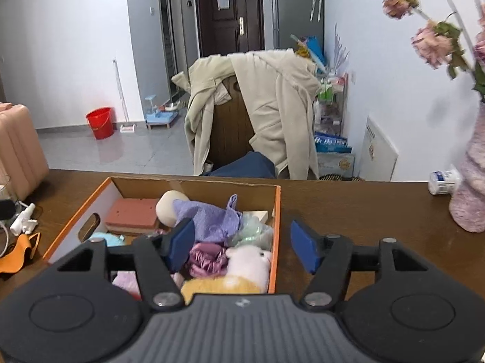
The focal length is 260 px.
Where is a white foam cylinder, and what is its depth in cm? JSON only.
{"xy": [170, 204], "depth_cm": 40.6}
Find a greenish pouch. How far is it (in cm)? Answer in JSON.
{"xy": [252, 232], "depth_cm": 35.0}
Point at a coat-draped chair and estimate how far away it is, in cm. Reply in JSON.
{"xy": [260, 107], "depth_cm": 95.3}
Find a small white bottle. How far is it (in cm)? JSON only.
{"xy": [445, 182], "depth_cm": 42.0}
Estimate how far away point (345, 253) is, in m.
0.08
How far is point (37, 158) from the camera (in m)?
0.51
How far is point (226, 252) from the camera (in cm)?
32.7
